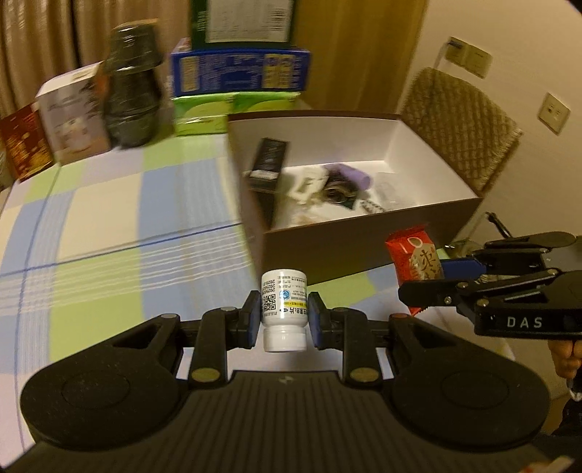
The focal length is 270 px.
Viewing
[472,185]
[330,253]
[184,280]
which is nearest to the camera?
[330,253]

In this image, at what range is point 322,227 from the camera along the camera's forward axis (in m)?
0.25

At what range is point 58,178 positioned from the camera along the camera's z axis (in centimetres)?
40.4

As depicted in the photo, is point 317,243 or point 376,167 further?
point 376,167

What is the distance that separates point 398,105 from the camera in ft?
3.00

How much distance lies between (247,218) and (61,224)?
0.33m

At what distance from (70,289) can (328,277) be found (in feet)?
1.15

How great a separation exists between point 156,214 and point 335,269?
0.903 feet

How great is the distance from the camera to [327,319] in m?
0.11

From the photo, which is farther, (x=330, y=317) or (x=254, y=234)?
(x=254, y=234)

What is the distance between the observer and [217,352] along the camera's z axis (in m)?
0.07

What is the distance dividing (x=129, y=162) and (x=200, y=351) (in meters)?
0.51

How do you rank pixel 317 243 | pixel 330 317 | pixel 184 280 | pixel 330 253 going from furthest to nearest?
1. pixel 184 280
2. pixel 330 253
3. pixel 317 243
4. pixel 330 317

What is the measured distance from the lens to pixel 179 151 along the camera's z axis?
0.49 meters

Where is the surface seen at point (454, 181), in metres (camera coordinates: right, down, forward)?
(0.275, -0.084, 0.374)

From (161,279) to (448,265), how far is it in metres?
0.32

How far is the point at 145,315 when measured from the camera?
280 mm

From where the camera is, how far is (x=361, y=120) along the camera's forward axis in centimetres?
45.0

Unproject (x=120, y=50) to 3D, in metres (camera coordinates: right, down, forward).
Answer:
(-0.285, -0.315, 0.326)

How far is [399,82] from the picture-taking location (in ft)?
2.77

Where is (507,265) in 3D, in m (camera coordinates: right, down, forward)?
(0.187, 0.028, 0.171)

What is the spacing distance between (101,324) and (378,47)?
0.99 metres

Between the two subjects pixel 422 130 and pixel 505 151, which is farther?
pixel 422 130
